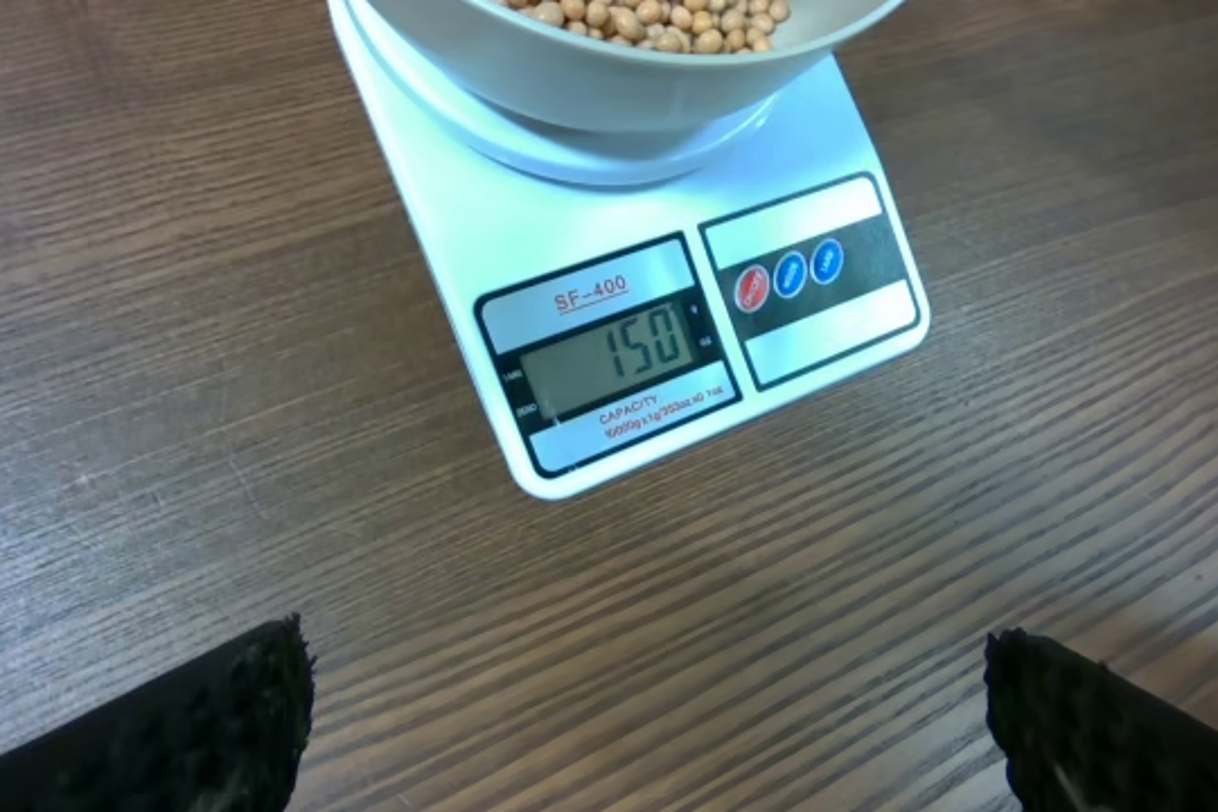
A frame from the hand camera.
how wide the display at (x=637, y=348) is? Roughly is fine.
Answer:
Roughly 20 mm.
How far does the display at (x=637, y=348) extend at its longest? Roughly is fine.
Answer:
I'd guess 50 mm.
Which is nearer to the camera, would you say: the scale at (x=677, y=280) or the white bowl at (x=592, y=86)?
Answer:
The white bowl, it seems.
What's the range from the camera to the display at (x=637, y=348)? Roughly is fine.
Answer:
219 mm.
